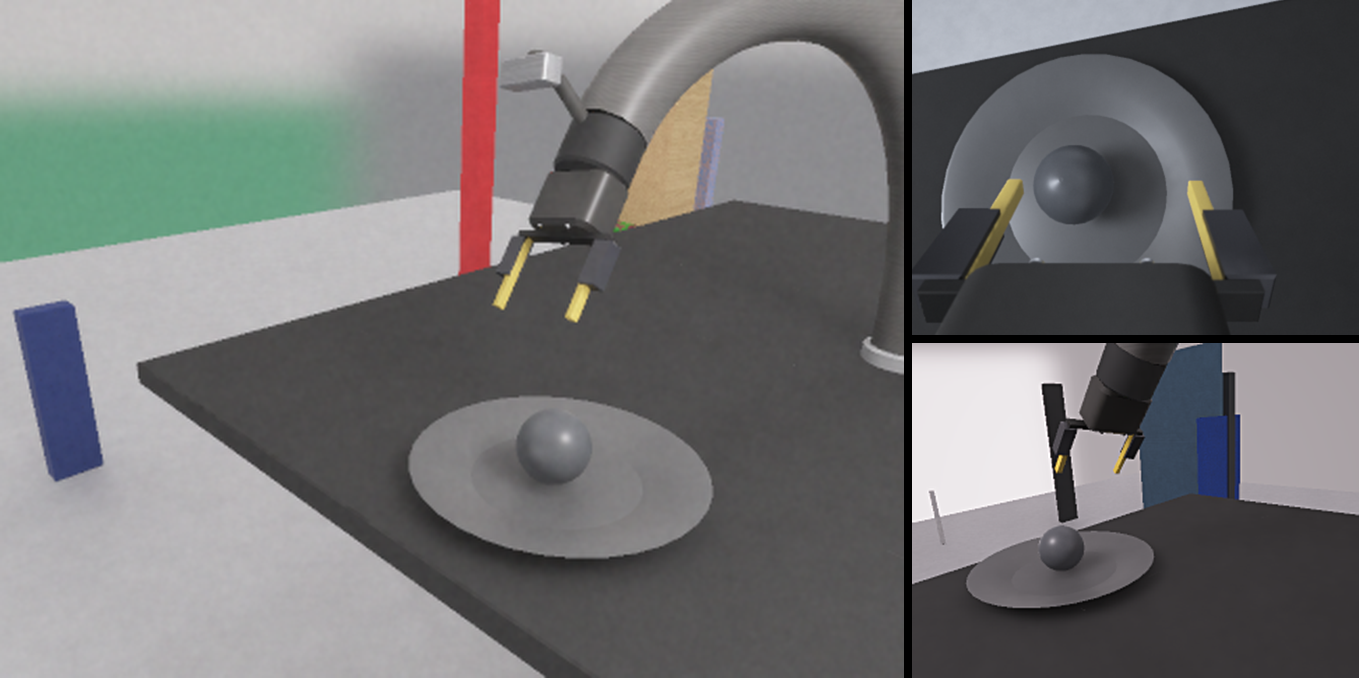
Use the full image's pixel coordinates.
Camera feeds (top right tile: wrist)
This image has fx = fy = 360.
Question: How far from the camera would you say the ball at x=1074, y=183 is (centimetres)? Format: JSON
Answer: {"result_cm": 27.1}

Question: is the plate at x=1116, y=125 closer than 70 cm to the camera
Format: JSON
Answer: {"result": true}

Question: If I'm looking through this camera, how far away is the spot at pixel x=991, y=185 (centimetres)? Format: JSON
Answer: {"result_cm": 34.5}

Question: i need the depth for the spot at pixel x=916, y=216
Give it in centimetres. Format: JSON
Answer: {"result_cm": 36.0}

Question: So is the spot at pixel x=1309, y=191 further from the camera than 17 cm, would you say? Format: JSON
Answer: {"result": true}

